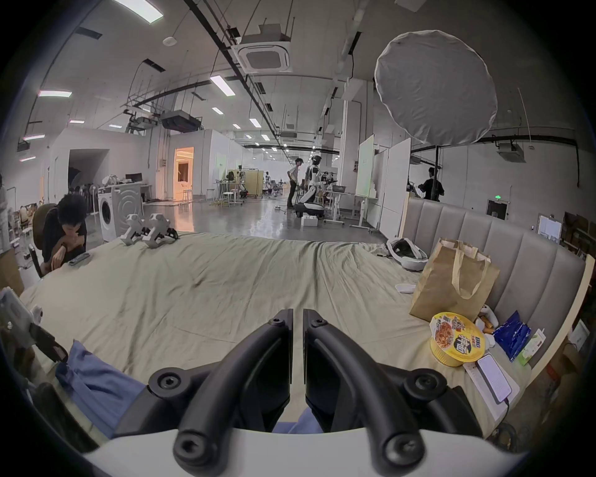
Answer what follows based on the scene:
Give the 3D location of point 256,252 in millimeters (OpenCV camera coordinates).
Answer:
(-201, 67, 841)

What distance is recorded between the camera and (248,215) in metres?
4.35

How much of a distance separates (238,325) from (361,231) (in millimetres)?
3559

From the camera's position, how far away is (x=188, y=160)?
5999 mm

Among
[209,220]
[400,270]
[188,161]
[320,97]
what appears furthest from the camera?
[188,161]

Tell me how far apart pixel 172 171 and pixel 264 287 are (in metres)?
7.90

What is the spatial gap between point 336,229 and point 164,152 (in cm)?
743.0

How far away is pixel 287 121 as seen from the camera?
22.256ft

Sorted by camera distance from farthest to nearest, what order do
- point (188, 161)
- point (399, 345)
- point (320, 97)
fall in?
point (188, 161) > point (320, 97) > point (399, 345)

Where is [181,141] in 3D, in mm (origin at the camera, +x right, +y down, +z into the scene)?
(-4873, -4068, 5582)

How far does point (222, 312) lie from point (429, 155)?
10030mm

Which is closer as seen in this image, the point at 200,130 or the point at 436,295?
the point at 436,295

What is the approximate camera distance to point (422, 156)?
6.84 meters

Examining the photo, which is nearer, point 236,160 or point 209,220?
point 209,220

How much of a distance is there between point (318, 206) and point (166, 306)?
3.98 metres

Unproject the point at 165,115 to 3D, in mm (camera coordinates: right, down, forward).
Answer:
(-4797, -4478, 4154)

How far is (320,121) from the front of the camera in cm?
642.6

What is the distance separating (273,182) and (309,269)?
6677mm

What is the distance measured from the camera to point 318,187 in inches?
163.77

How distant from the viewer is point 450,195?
5395mm

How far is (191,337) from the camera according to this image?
0.32 m

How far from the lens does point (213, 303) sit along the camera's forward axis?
45.2 cm

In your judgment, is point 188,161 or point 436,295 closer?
point 436,295
